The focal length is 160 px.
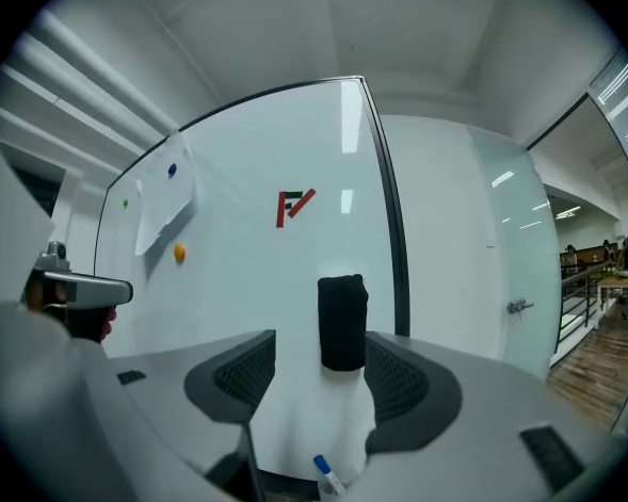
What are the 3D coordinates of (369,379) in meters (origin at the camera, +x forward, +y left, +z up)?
(0.083, -0.035, -0.082)

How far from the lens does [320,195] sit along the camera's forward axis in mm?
225

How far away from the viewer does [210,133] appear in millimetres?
298

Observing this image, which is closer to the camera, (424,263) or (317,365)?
(317,365)

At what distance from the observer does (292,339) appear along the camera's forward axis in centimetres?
20.4

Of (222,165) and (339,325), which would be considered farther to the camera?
(222,165)

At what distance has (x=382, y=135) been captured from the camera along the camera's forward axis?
22.0cm

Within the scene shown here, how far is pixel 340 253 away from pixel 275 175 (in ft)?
0.533

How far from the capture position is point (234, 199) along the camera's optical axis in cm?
25.2

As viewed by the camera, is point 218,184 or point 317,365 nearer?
point 317,365

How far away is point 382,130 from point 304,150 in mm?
138

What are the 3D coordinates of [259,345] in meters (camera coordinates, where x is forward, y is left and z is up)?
(0.078, 0.030, -0.052)

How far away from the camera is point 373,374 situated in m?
0.078

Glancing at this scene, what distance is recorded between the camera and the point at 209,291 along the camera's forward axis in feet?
0.778

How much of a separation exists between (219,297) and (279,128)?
0.320 m

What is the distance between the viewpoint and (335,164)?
22.8 centimetres

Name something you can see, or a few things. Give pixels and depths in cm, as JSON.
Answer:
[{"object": "black eraser", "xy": [342, 322], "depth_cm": 18.2}]

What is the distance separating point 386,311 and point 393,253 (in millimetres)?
76
